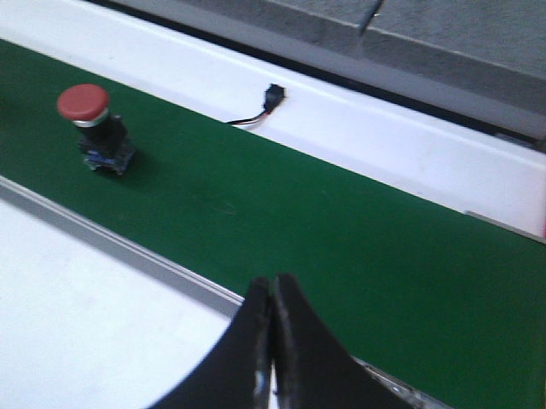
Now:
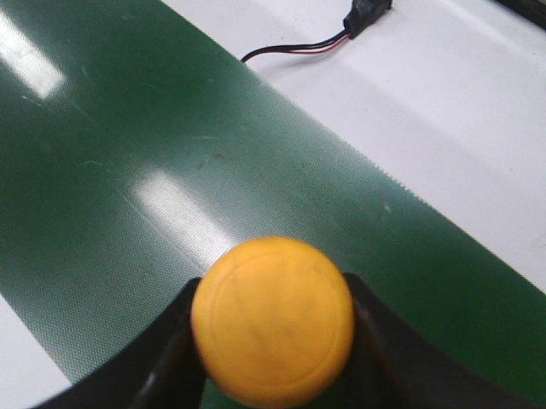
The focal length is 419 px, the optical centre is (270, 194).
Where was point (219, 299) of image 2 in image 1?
moved
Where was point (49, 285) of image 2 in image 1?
[155, 231]
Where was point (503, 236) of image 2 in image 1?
hidden
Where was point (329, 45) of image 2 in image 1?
[258, 118]
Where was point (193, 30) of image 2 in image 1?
[194, 112]
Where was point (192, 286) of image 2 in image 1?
on the gripper
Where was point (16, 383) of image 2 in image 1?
[120, 328]
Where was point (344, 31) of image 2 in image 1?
[264, 111]
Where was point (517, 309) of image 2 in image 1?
[372, 189]
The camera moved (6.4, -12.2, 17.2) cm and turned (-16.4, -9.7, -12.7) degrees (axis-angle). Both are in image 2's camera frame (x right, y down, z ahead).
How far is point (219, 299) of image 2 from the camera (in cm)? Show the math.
In image 1: it moved, so can't triangulate
Depth by eye ≈ 9.3 cm
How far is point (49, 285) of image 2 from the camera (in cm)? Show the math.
In image 1: (155, 231)
Lens distortion: small
Corrected for the turn = (155, 231) rotated by (16.4, 9.7, 12.7) degrees = (235, 93)
Shift in y = 93 − 285 = -192 px
Pixels from centre = 93 − 194 = -101 px
Depth = (focal length × move down − pixels from centre × move ahead) ÷ shift = (419 × (-12.2) − (-101) × 17.2) ÷ (-192) = (-5111.8 − (-1737.2)) ÷ (-192) = -3374.6 ÷ (-192) = 17.6 cm
